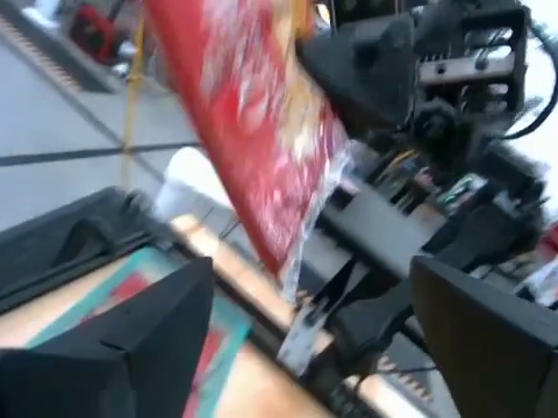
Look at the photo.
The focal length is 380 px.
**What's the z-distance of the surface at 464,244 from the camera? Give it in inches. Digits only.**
21

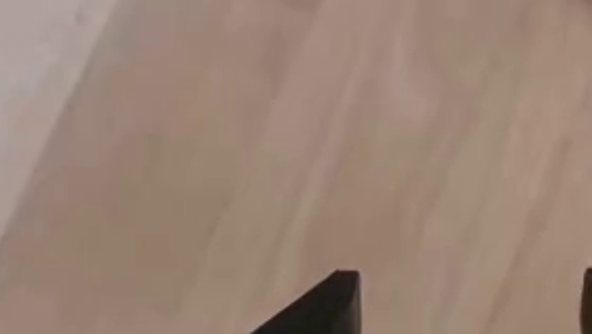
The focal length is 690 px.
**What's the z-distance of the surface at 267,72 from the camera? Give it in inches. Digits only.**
8

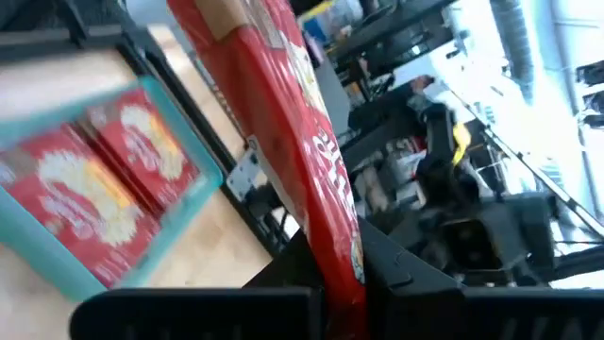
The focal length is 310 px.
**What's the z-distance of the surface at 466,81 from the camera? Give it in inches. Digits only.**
171

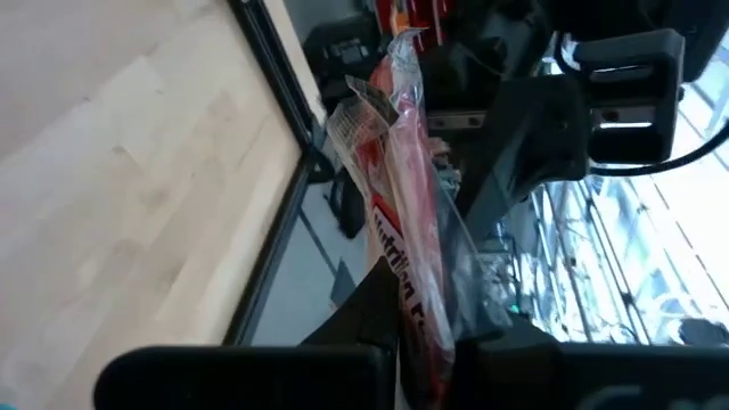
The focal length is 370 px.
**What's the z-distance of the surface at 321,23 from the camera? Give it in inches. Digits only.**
121

